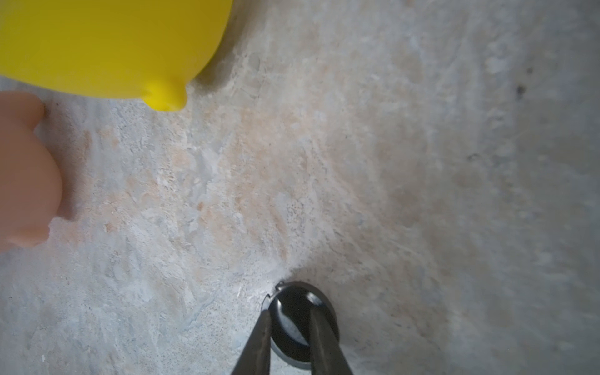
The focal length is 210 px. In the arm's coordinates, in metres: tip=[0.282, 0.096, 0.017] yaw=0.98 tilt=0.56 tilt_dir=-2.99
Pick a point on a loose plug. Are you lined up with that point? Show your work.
Loose plug: pixel (298, 294)
Where the gripper would land: (291, 319)
Offset right in the picture ≈ 0.003 m
Offset up in the picture ≈ 0.010 m
Picture right, in the arm's axes = (cos(yaw), sin(yaw)) = (cos(0.98), sin(0.98)) = (0.557, 0.830)
Picture up, in the arm's axes = (-sin(yaw), cos(yaw)) = (-0.830, 0.557)
Move = offset right × picture right + offset up × picture up = 0.003 × (0.557, 0.830) + 0.010 × (-0.830, 0.557) = (-0.007, 0.008) m
Goal = tip + move = (0.282, 0.096) + (-0.007, 0.008) = (0.275, 0.104) m
Length of the move = √((-0.007)² + 0.008²) = 0.011 m
Lined up (within 0.02 m)? 0.011 < 0.02, so yes
